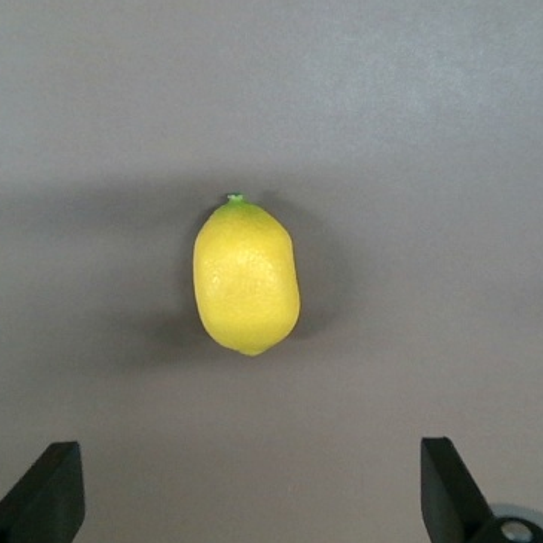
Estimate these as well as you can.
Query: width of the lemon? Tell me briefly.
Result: 5.5 centimetres
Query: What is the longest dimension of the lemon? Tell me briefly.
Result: My estimate is 9.5 centimetres.
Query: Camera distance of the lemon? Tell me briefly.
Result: Its depth is about 30.7 centimetres.
